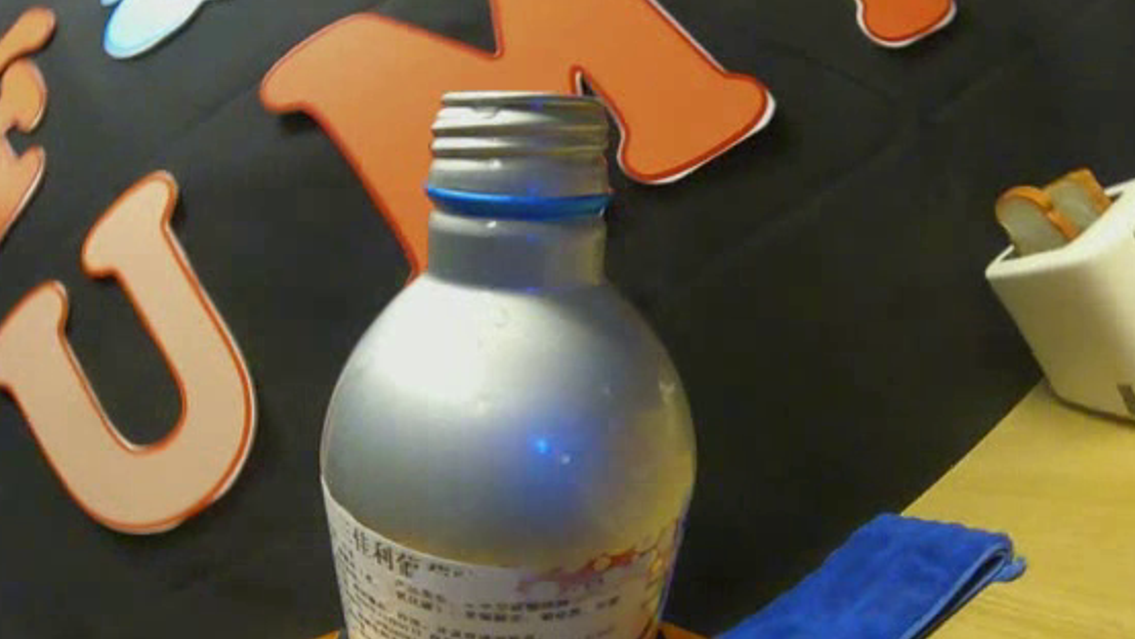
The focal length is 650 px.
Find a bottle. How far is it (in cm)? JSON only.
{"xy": [507, 435], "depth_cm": 7.8}
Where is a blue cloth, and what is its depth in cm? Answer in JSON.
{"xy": [908, 568], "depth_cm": 33.5}
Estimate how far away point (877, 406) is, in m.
0.476
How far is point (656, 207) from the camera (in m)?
0.487
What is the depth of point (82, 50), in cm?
53.9
